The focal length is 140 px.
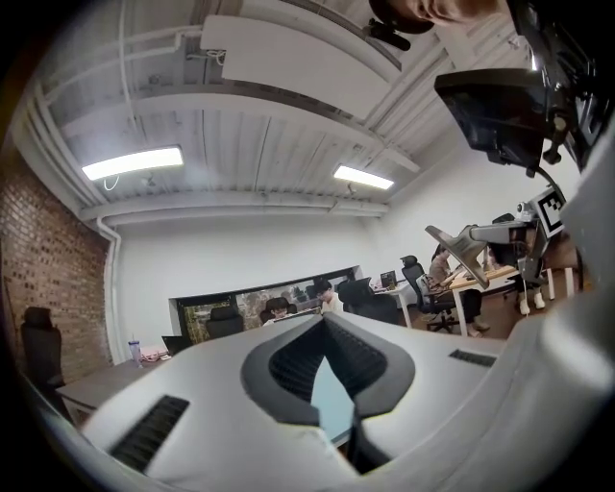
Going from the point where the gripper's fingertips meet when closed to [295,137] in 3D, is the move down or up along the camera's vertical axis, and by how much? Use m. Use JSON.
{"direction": "up", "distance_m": 1.301}

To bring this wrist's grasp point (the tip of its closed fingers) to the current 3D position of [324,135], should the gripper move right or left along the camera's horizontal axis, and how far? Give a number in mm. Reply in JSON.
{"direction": "right", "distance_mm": 157}

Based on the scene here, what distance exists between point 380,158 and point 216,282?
3.074 metres

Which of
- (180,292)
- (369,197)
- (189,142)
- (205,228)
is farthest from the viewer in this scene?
(369,197)

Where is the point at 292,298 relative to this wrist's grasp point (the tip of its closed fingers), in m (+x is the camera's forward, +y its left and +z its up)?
(2.206, 0.307, -0.849)

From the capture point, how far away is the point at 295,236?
250.9 centimetres

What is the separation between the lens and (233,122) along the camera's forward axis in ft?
3.565

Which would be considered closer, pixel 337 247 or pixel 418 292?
pixel 418 292

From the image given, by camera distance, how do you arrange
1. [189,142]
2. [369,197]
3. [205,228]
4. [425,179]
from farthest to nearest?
1. [369,197]
2. [425,179]
3. [205,228]
4. [189,142]

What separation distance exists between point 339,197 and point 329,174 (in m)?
0.814

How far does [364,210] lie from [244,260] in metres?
2.343

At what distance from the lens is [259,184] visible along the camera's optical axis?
2.041m

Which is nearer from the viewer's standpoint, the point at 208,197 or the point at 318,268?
the point at 208,197

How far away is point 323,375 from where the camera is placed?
0.499 meters

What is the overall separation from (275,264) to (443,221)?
9.637ft

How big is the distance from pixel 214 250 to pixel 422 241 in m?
3.489

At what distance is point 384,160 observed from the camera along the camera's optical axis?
2.084m

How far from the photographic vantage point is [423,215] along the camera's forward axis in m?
2.270

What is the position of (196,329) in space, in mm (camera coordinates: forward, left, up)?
(1577, 1625, -1213)

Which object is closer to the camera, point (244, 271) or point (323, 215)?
point (244, 271)

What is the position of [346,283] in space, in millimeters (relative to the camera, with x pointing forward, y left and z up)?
(1009, -258, -287)

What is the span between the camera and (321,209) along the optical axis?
2.329 meters

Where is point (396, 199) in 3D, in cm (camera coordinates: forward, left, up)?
(270.8, -178.9, 93.8)

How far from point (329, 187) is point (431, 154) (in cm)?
196.3

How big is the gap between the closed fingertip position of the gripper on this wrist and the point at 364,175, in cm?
188.9

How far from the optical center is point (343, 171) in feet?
4.950

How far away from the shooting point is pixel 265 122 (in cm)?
120.2
